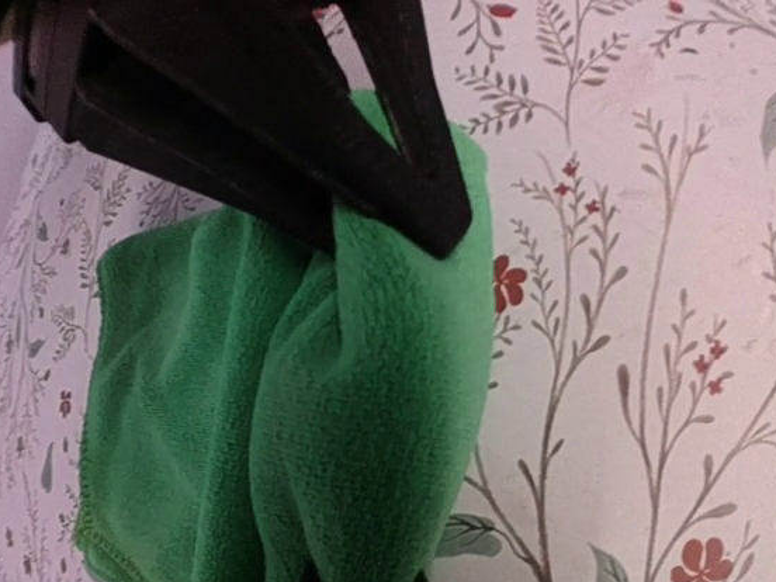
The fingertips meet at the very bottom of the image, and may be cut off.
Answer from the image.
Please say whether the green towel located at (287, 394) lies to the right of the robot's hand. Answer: no
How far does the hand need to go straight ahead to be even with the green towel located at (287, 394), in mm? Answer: The green towel located at (287, 394) lies ahead of the gripper tips, along the gripper axis, by 9mm.
